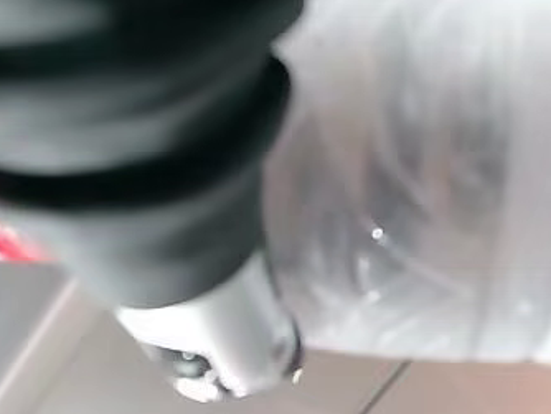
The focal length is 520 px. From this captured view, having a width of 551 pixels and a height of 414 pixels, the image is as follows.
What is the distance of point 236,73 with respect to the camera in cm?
6.9

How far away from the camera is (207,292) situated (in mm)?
101

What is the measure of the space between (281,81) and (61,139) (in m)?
0.029

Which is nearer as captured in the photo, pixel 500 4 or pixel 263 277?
pixel 500 4

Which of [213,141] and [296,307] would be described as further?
[296,307]

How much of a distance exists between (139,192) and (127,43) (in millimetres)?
19

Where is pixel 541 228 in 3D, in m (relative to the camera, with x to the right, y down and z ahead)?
(0.043, 0.003, 0.080)

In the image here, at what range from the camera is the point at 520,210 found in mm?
82

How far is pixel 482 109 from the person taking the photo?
9.3cm

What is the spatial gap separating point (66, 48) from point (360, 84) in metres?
0.044

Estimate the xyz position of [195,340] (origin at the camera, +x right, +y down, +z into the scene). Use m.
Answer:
(-0.016, 0.027, 0.106)

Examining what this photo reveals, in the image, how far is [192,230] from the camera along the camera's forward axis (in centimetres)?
7.7

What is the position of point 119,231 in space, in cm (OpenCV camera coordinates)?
(-2.0, 0.3, 7.1)

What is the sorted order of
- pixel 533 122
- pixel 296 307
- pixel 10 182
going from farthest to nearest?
pixel 296 307 → pixel 533 122 → pixel 10 182

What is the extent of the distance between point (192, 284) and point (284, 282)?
0.090 ft

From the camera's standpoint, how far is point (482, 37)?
3.24 inches

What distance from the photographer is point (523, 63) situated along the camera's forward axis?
83 mm

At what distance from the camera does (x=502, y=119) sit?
0.301 ft

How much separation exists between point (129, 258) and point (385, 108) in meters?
0.049

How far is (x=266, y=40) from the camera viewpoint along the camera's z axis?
6.2 cm

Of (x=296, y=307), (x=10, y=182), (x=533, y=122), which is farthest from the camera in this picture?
(x=296, y=307)

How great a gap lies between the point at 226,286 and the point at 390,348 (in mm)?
47
